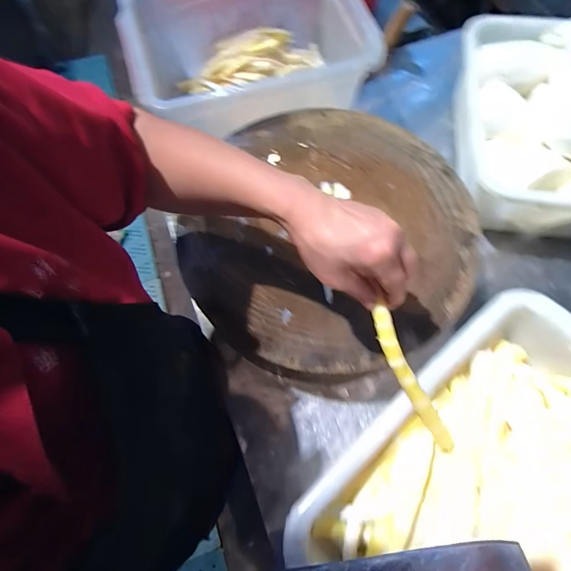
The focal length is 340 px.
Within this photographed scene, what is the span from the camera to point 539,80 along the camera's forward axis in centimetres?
53.2

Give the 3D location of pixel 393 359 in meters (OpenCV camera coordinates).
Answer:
(0.103, 0.071, 0.319)

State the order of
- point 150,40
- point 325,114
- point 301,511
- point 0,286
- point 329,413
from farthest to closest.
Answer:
point 150,40 → point 325,114 → point 329,413 → point 301,511 → point 0,286

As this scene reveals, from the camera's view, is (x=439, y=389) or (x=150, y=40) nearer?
(x=439, y=389)

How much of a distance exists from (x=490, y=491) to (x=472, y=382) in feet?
0.36

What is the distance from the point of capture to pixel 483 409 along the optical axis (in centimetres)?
38.4

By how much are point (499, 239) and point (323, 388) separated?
1.272 ft

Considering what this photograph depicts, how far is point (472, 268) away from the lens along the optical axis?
43.2cm

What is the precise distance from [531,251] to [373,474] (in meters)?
0.46

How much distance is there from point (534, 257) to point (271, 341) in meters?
0.46

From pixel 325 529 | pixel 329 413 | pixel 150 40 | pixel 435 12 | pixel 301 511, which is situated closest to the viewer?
pixel 301 511

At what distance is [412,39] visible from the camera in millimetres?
773

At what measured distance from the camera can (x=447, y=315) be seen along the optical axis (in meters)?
0.41

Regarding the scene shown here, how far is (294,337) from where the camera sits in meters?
0.40

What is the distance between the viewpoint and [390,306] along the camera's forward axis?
311 mm

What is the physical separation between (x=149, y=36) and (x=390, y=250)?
1.989 feet

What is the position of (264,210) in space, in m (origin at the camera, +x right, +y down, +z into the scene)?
(-0.018, -0.062, 0.279)

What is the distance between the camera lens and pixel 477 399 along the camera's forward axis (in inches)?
15.38

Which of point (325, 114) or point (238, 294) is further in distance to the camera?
point (325, 114)

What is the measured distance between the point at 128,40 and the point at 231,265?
0.44 m

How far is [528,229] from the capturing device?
1.779ft

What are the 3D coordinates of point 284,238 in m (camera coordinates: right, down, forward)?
(-0.002, -0.064, 0.456)

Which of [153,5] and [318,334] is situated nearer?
[318,334]
